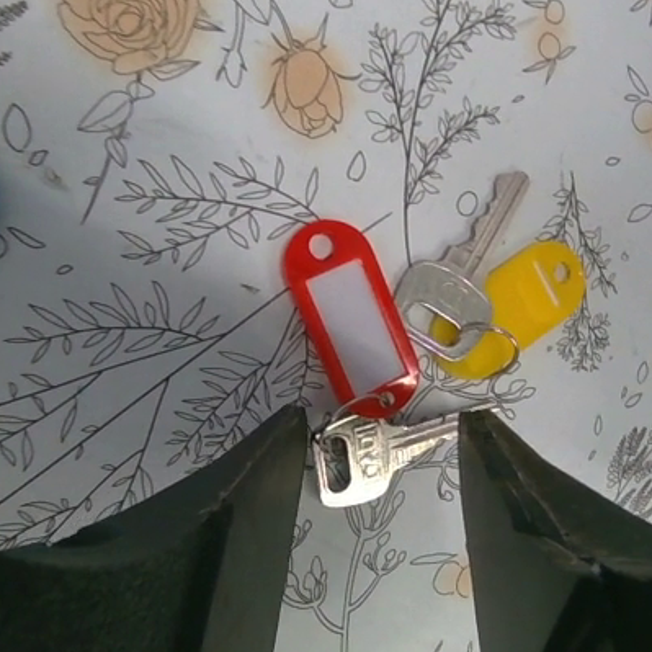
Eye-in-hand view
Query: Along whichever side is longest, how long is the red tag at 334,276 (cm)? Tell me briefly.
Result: The estimated length of the red tag at 334,276 is 4.9 cm.
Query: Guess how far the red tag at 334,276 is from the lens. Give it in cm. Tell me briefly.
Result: The red tag at 334,276 lies at roughly 14.8 cm from the camera.
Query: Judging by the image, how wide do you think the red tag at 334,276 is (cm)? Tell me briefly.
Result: Measured across, the red tag at 334,276 comes to 2.1 cm.
